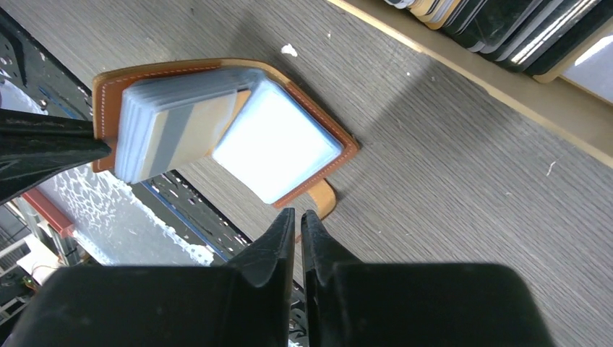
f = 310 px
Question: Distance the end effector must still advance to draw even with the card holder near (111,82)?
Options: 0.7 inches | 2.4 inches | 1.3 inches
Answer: 1.3 inches

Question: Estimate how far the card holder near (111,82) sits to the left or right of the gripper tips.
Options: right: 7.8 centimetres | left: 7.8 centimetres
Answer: left: 7.8 centimetres

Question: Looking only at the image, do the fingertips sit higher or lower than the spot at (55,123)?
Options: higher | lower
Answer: lower

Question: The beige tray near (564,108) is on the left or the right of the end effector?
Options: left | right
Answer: right

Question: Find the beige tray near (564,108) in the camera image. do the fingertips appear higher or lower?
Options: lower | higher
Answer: lower

